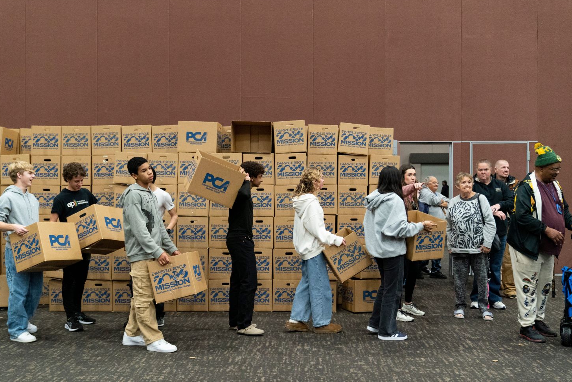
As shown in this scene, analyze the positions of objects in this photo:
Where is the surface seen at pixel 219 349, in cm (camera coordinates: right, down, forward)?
(-54, 128, 427)

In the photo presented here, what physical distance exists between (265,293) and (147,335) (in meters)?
1.82

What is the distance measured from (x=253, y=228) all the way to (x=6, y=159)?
293cm

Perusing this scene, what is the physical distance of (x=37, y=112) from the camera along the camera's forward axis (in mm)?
8382

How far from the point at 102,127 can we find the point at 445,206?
4044mm

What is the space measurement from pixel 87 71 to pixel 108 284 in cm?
414

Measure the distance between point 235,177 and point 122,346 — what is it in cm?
170

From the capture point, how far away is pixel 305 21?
8405 millimetres

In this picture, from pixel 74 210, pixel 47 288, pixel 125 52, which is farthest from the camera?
pixel 125 52

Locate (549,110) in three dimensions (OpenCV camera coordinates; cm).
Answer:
(425, -130, 845)

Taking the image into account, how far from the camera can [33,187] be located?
5.91 metres

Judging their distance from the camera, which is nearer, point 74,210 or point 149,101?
point 74,210

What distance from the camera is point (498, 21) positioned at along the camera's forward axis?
8.46 metres

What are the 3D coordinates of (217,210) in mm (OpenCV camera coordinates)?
(-745, 216, 5707)

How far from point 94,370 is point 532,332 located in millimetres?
3555

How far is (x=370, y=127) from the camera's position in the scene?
20.0 feet

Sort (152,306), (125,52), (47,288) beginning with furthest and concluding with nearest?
1. (125,52)
2. (47,288)
3. (152,306)

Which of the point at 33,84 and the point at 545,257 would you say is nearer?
the point at 545,257

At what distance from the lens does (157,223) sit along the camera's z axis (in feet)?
14.1

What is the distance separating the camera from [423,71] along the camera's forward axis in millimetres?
8457

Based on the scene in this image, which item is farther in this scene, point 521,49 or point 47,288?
point 521,49

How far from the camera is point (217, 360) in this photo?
393 centimetres

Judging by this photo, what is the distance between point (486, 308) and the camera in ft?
17.8
